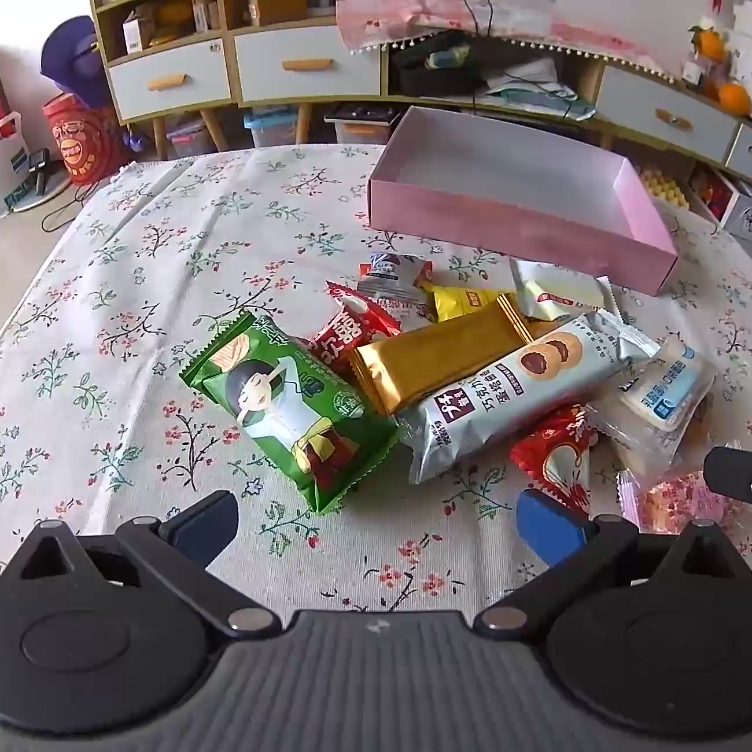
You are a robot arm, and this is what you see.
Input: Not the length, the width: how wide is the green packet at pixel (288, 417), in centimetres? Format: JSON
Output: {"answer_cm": 4.8}
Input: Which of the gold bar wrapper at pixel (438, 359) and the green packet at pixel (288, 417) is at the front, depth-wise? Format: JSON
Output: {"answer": "green packet"}
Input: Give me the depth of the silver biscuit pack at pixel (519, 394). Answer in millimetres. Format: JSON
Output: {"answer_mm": 195}
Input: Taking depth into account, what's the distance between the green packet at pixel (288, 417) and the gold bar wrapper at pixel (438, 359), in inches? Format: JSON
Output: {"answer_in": 3.2}
